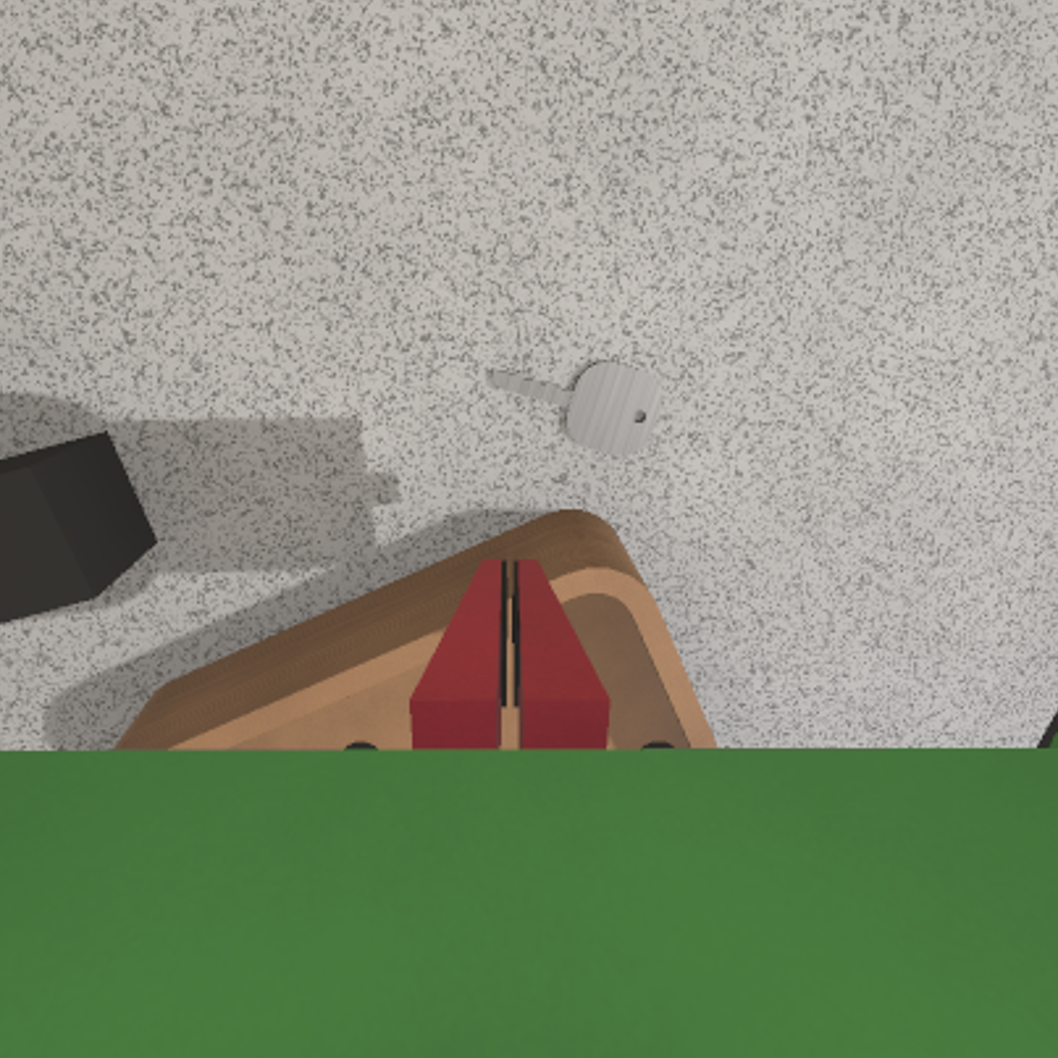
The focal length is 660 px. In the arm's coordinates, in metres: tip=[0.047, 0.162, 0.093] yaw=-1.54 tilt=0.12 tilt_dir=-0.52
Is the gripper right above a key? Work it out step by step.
Key: pixel (599, 405)
Going straight down, the gripper lands at: (493, 477)
Gap right in the image ≈ 0.033 m
Gap up in the image ≈ 0.024 m
Image right, in the arm's axes = (cos(yaw), sin(yaw)) = (cos(-1.54), sin(-1.54)) = (0.031, -1.000)
Image up, in the arm's axes = (-sin(yaw), cos(yaw)) = (1.000, 0.031)
Move = gap right * image right + gap up * image up = 0.033 * (0.031, -1.000) + 0.024 * (1.000, 0.031) = (0.025, -0.032) m
Target = tip + move = (0.047, 0.162) + (0.025, -0.032) = (0.072, 0.130) m
Length of the move = sqrt(0.025^2 + (-0.032)^2) = 0.041 m
Lined up (within 0.02 m)? 0.041 >= 0.02, so no
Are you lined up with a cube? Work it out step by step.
Cube: pixel (24, 531)
Going straight down, the gripper lands at: (493, 477)
Gap right in the image ≈ -0.120 m
Gap up in the image ≈ 0.000 m
Image right, in the arm's axes = (cos(yaw), sin(yaw)) = (cos(-1.54), sin(-1.54)) = (0.031, -1.000)
Image up, in the arm's axes = (-sin(yaw), cos(yaw)) = (1.000, 0.031)
Move = gap right * image right + gap up * image up = -0.120 * (0.031, -1.000) + 0.000 * (1.000, 0.031) = (-0.004, 0.120) m
Target = tip + move = (0.047, 0.162) + (-0.004, 0.120) = (0.043, 0.282) m
Length of the move = sqrt((-0.004)^2 + 0.120^2) = 0.120 m
Lined up (within 0.02 m)? 0.120 >= 0.02, so no
